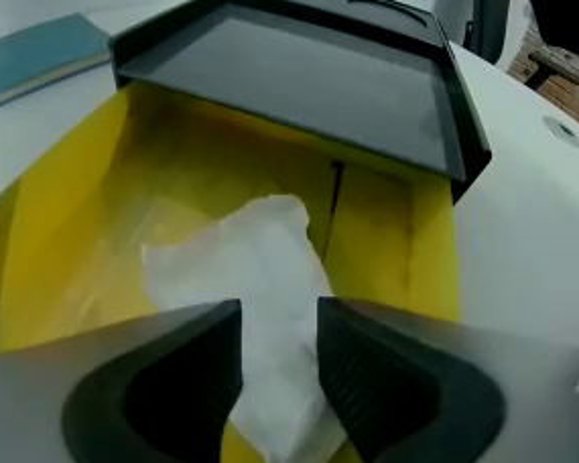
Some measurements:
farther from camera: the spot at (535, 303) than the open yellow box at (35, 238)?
Yes.

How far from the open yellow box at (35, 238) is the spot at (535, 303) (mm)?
Roughly 295mm.

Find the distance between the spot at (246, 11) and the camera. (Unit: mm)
Roughly 216mm.

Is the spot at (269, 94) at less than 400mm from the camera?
Yes.

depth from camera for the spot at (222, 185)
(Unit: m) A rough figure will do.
Roughly 0.19m.

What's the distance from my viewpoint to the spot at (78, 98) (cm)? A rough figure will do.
Roughly 22cm.

